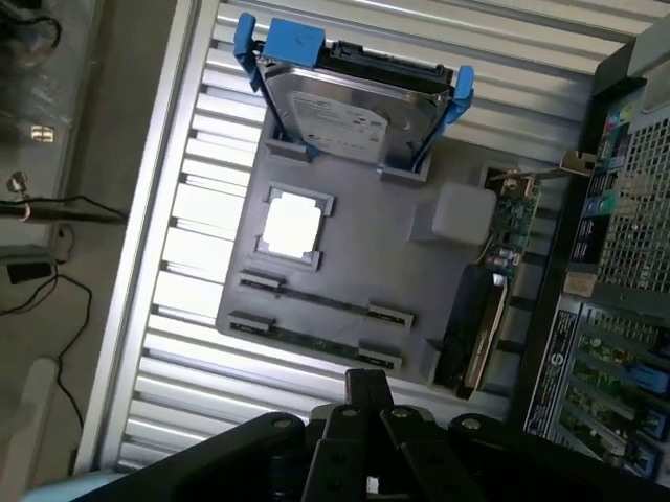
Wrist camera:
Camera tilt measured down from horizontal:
86 deg
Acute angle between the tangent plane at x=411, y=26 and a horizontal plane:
0 deg
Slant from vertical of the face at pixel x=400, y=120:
1 deg
